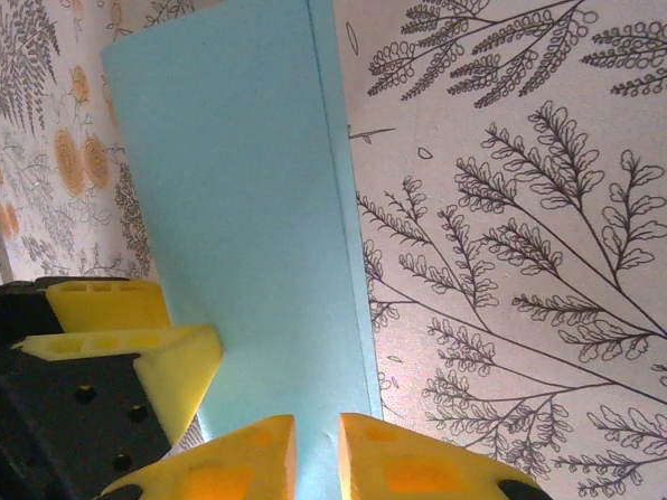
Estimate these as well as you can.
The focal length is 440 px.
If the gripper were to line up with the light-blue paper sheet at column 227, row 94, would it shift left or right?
left
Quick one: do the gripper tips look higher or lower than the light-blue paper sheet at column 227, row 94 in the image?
In the image, the gripper tips appear lower than the light-blue paper sheet at column 227, row 94.
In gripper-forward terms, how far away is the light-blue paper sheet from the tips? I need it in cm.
7.7 cm or so.
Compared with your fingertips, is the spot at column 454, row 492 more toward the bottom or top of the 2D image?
The spot at column 454, row 492 is closer to the bottom edge than the fingertips.
